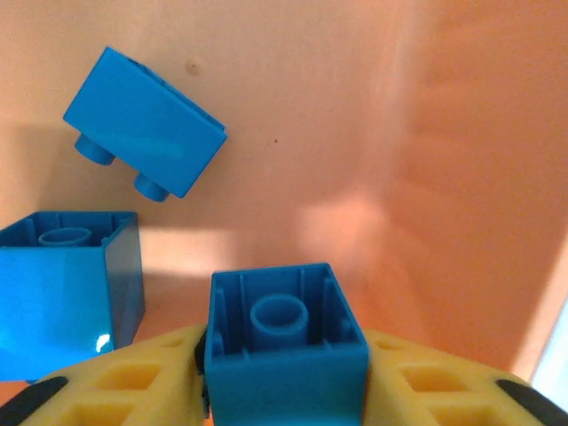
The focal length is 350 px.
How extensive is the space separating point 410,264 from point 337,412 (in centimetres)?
5.2

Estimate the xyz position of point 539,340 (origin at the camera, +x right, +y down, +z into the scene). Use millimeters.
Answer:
(54, 25, 71)

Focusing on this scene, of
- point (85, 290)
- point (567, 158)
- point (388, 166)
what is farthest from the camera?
point (388, 166)

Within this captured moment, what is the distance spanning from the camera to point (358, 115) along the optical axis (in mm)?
115

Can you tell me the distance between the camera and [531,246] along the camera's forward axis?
2.82 inches

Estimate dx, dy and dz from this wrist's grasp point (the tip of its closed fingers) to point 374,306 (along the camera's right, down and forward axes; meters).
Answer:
(0.033, -0.002, 0.029)

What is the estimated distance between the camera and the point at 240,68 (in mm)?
106

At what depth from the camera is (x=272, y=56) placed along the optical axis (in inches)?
4.19

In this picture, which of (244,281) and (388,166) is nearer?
(244,281)

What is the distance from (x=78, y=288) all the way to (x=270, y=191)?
6.3 cm

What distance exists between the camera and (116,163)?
0.357 ft

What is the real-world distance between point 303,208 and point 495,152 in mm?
59

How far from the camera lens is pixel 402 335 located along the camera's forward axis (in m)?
0.107

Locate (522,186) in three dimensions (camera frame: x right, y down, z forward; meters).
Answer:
(0.053, -0.006, 0.075)

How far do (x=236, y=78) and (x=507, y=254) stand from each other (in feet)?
0.284

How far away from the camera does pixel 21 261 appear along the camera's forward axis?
8.3 centimetres

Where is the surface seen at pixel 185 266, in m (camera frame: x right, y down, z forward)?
(-0.032, 0.018, 0.121)

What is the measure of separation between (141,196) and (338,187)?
2.58 inches

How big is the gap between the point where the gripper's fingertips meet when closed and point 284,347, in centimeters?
1.6

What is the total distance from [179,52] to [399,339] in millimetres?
99

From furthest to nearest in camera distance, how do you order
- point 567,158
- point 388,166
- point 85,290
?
point 388,166 > point 85,290 > point 567,158

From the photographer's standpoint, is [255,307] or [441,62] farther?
[441,62]

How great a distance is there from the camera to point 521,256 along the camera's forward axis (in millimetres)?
73

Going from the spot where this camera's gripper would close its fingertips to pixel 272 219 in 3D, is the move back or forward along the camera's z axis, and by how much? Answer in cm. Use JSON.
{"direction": "forward", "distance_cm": 2.7}

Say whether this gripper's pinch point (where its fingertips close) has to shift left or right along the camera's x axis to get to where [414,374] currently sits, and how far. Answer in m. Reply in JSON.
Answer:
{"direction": "right", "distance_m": 0.026}

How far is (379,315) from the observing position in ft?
0.388

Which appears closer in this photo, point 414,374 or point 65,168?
point 414,374
